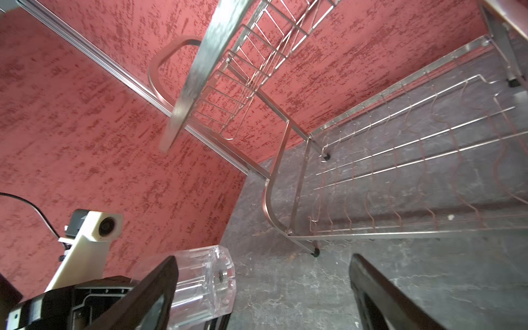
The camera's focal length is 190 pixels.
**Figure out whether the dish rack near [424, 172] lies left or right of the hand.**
Compared with the jaws, the dish rack near [424, 172] is off to the right.

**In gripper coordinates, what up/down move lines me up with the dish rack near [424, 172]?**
The TCP, moving up or down in the gripper's frame to center on the dish rack near [424, 172], needs to go 6.0 centimetres down.

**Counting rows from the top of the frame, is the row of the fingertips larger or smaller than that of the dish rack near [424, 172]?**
The row number is larger for the fingertips.

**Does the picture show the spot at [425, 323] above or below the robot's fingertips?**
In the picture, the spot at [425, 323] is below the robot's fingertips.

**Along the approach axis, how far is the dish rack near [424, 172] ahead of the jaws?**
The remaining forward travel before the fingers are even with the dish rack near [424, 172] is 18.9 centimetres.

